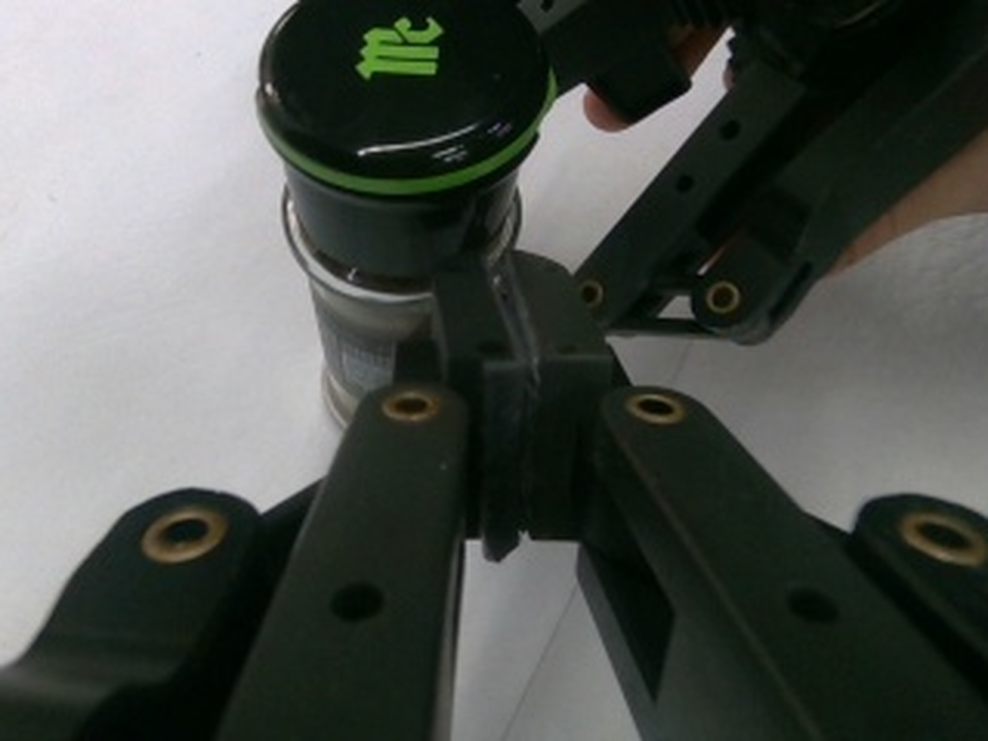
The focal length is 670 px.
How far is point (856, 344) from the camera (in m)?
0.204
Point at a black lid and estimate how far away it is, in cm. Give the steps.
Location: (409, 84)
Endpoints: (257, 97), (551, 97)
Apparent size = 551 - 257 = 294 px
Physical size ≈ 4.0 cm
Distance = focal length · physical size / apparent size = 670 · 4.0 / 294 = 9.1 cm
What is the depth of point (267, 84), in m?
0.090
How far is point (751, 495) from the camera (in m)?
0.065
